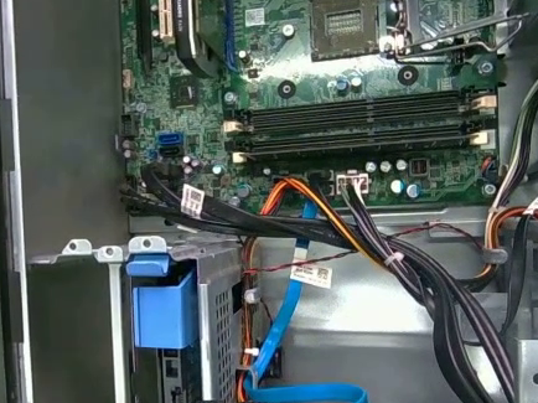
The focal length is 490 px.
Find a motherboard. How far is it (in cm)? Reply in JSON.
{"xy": [270, 67], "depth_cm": 33.2}
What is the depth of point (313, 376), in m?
0.348
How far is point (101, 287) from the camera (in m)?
0.331
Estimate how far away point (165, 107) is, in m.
0.355
